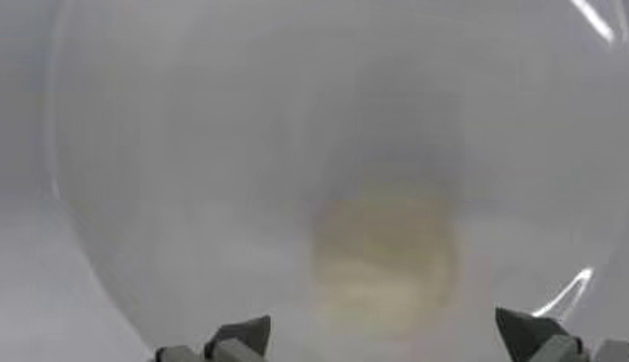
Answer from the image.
The camera is separated from the surface at (156,232) by 28.4 cm.
The actual distance between the surface at (624,154) and the surface at (156,232) is close to 26.6 cm.
Between the surface at (125,27) and the surface at (624,154), the object deeper in the scene is the surface at (624,154).
The distance separating the surface at (142,82) and the surface at (125,27) is roughly 2.5 cm.
From the lens, the surface at (200,288) is about 29.1 cm away.
